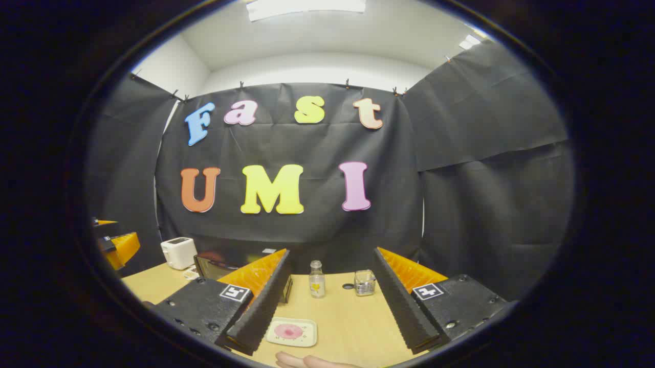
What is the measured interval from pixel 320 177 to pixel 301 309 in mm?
730

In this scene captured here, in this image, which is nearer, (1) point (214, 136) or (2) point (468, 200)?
(2) point (468, 200)

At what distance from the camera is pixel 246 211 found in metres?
0.821

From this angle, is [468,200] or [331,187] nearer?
[468,200]

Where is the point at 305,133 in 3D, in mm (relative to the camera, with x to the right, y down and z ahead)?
(-138, -355, 907)

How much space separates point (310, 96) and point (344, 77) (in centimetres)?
36.4

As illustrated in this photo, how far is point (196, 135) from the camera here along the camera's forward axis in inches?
30.72

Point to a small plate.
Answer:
(307,335)

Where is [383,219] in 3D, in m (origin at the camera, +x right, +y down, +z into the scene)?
(0.313, 0.209, 0.899)

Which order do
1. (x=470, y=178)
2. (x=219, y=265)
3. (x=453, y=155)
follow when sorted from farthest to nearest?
(x=453, y=155)
(x=470, y=178)
(x=219, y=265)

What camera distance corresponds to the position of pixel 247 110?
871mm

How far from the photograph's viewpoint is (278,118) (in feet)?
2.943

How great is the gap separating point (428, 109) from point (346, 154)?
0.620m

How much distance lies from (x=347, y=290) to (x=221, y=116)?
1.353 meters

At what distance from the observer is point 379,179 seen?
92.8cm

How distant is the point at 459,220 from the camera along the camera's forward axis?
1.987 ft

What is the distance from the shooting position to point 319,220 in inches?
33.98

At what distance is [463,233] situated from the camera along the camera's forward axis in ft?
1.846
